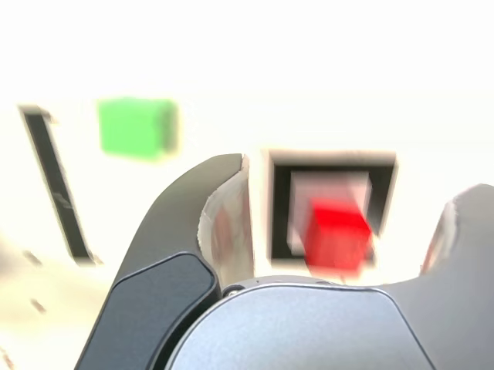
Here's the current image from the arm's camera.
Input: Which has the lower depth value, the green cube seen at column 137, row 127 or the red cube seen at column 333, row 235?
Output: Depth-wise, of the green cube seen at column 137, row 127 and the red cube seen at column 333, row 235, the nearer is the green cube.
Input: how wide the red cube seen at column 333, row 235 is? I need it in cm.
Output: Width-wise, the red cube seen at column 333, row 235 comes in at 5.1 cm.
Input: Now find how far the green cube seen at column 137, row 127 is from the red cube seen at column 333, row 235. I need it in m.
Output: A string stretched from the red cube seen at column 333, row 235 to the green cube seen at column 137, row 127 would measure 0.152 m.
